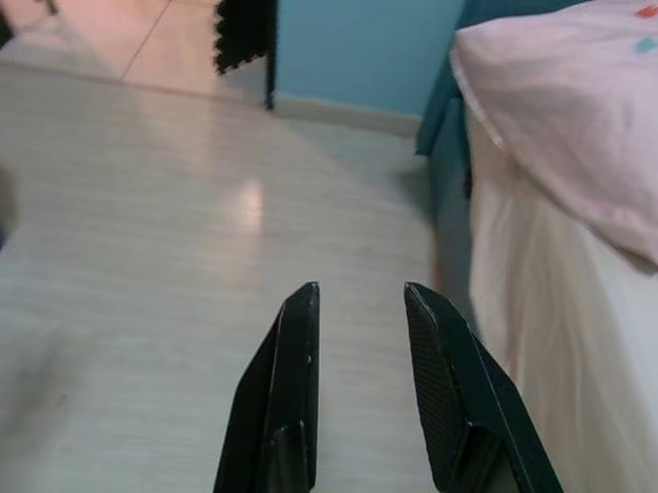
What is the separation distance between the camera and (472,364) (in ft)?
0.253

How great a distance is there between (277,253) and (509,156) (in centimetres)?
53.3

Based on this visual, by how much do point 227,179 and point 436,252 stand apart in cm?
54.4

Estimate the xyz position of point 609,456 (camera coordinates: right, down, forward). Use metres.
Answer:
(0.256, 0.195, 0.383)

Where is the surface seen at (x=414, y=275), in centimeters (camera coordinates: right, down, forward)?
(19.8, 7.7, 96.4)

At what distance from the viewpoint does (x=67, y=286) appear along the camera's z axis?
2.788 ft

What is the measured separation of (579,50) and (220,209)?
75.8cm

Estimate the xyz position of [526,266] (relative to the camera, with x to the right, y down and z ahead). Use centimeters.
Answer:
(25.2, 3.1, 53.4)

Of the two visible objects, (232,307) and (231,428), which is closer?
(231,428)

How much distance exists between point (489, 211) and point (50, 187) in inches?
36.86

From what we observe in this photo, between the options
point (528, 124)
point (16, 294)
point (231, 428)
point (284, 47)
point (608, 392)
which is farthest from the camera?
point (284, 47)

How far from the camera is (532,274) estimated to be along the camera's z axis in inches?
20.64

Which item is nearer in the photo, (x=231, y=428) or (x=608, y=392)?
(x=231, y=428)

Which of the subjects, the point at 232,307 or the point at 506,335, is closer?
the point at 506,335

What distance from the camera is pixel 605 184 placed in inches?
18.18

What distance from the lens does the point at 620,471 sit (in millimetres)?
371

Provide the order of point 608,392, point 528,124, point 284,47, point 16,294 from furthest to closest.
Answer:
point 284,47
point 16,294
point 528,124
point 608,392

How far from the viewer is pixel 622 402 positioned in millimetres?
386

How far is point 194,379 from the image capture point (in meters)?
0.779

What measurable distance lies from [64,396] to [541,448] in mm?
896

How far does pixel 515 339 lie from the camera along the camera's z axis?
1.813 ft

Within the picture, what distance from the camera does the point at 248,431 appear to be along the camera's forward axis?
0.218 ft

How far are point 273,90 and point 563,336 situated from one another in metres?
0.963
